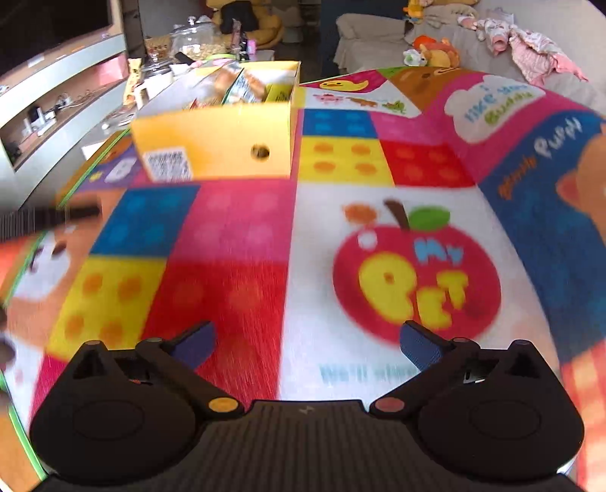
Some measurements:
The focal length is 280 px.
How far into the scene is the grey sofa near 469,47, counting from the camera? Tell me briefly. Estimated at 98.9 centimetres.
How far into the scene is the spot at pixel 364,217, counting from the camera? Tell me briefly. Estimated at 23.0 centimetres.
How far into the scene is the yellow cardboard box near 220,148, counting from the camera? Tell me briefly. Estimated at 23.6 centimetres.
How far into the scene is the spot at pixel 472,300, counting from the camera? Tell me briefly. Estimated at 17.6 centimetres.
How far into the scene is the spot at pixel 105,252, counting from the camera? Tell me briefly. Estimated at 20.5 centimetres.
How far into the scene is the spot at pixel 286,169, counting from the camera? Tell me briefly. Estimated at 25.7 centimetres.
